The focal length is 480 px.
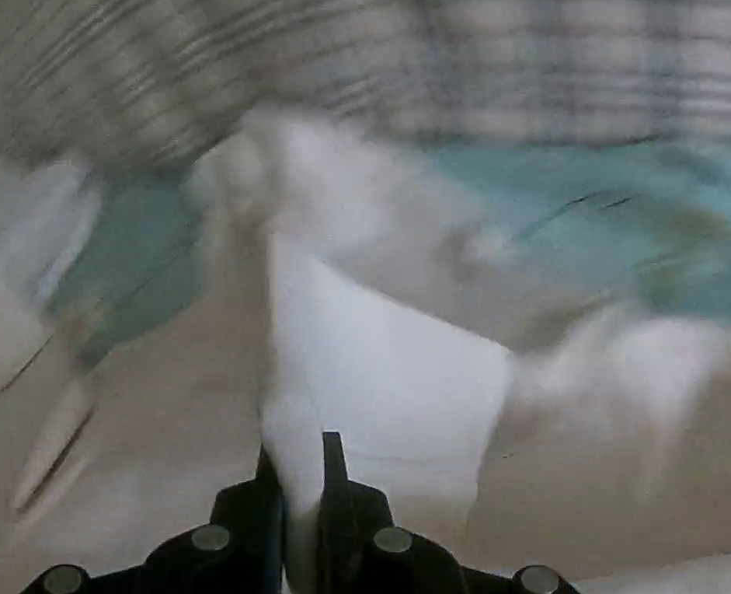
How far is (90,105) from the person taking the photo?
41.1cm

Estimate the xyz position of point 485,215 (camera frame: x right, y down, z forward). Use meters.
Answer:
(0.078, -0.052, 0.299)

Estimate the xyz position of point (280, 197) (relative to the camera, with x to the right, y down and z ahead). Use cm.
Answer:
(-5.7, -6.9, 32.1)

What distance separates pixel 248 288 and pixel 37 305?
29.3 centimetres

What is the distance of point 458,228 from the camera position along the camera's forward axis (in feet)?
0.99

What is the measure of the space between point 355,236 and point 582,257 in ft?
0.46

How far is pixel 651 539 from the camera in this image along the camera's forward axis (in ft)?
0.53

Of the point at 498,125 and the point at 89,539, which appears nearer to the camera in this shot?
the point at 89,539

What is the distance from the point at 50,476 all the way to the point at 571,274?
0.38 m

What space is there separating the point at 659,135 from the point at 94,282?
520mm

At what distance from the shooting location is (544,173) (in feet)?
0.96

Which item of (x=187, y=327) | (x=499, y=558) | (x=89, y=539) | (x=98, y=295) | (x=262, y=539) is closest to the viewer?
(x=262, y=539)

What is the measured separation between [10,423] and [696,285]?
1.782 feet

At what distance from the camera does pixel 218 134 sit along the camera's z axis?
416 mm

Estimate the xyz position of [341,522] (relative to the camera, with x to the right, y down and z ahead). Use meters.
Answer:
(-0.003, 0.041, 0.080)

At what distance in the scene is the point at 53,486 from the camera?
271mm

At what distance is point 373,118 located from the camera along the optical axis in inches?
13.58

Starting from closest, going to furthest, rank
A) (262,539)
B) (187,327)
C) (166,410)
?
1. (262,539)
2. (166,410)
3. (187,327)

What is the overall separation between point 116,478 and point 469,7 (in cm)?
38.0

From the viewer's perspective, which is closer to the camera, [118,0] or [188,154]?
[118,0]

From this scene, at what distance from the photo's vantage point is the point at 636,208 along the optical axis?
10.09 inches

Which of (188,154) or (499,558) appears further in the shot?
(188,154)

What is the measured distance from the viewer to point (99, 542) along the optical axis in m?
0.23
